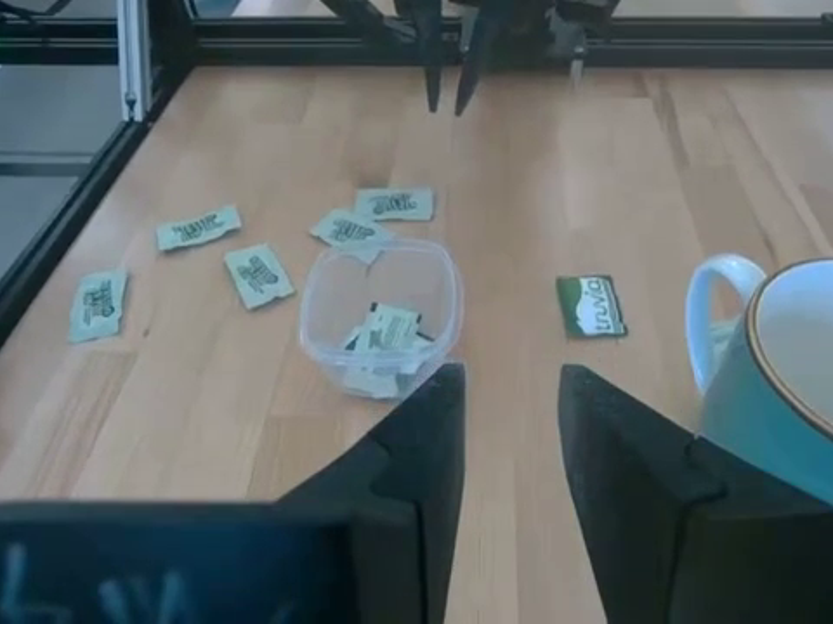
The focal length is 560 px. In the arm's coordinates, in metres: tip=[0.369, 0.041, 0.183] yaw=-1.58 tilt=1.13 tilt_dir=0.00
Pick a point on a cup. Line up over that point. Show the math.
Cup: at (788, 416)
Where the gripper would land: below the picture
Error right in the picture ≈ 0.105 m
Error up in the picture ≈ 0.048 m
Picture right, in the arm's axes = (cos(yaw), sin(yaw)) = (cos(-1.58), sin(-1.58)) = (-0.009, -1.000)
Picture up, in the arm's axes = (-sin(yaw), cos(yaw)) = (1.000, -0.009)
Move = error right × picture right + error up × picture up = 0.105 × (-0.009, -1.000) + 0.048 × (1.000, -0.009) = (0.047, -0.105) m
Target = tip + move = (0.369, 0.041) + (0.047, -0.105) = (0.416, -0.064) m
Distance to move = √(0.047² + (-0.105)²) = 0.115 m
Already lined up (within 0.02 m)? 0.115 ≥ 0.02, so no
